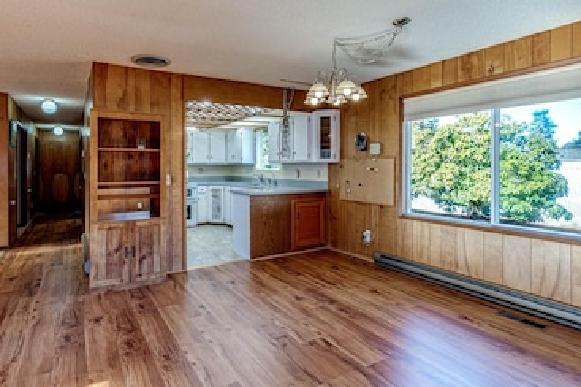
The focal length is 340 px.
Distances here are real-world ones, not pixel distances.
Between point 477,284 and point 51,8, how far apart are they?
4452 millimetres

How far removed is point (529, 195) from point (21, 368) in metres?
4.33

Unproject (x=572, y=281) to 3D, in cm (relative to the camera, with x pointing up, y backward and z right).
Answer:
(-67, -323, 221)

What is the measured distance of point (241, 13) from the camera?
2.36m

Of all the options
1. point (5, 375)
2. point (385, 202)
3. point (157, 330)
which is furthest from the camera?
point (385, 202)

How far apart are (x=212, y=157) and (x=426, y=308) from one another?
5151 millimetres

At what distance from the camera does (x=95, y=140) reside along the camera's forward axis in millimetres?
3218

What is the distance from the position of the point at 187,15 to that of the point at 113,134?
6.52 feet

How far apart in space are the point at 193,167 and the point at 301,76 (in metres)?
3.96

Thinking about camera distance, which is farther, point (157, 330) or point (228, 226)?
point (228, 226)

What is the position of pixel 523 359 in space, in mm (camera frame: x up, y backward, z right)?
(-1068, -2639, 1484)

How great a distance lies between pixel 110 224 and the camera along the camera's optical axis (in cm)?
337

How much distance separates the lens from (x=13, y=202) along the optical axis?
4.93m

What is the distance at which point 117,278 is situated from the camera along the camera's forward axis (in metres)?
3.48

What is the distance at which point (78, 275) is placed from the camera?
377cm

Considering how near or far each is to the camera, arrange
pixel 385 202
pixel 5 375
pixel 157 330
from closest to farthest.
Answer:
pixel 5 375, pixel 157 330, pixel 385 202

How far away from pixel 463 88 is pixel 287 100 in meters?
2.18

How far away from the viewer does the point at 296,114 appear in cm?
512

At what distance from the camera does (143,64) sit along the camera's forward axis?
3387mm

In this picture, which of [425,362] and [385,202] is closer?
[425,362]

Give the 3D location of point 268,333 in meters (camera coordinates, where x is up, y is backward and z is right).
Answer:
(-1.06, -2.72, -0.22)

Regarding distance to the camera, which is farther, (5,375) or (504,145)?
(504,145)

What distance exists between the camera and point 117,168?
12.2 ft
